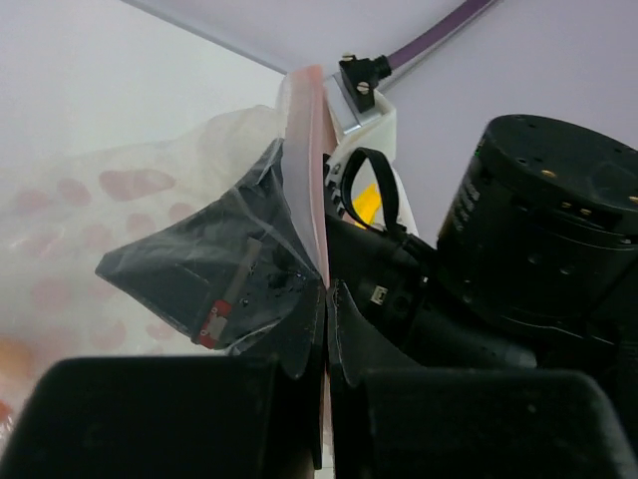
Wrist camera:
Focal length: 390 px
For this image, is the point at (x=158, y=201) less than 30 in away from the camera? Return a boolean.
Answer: True
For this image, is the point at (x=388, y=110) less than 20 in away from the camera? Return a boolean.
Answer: True
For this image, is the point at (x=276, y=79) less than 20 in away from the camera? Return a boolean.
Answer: False
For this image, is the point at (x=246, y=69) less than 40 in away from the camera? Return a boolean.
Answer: True
